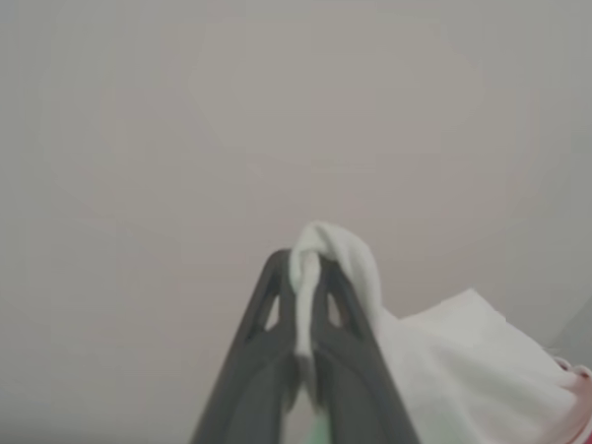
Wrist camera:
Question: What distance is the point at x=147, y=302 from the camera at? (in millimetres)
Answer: Roughly 379 millimetres from the viewpoint.

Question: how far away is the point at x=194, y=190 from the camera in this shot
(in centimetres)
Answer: 34.5 centimetres from the camera.

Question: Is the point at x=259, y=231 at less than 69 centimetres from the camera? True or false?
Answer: true

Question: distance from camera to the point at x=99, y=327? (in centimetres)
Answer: It's roughly 38.0 centimetres from the lens.

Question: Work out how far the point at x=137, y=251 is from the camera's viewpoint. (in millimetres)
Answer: That's 357 millimetres.

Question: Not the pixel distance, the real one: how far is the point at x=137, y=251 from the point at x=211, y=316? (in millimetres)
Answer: ~82 millimetres

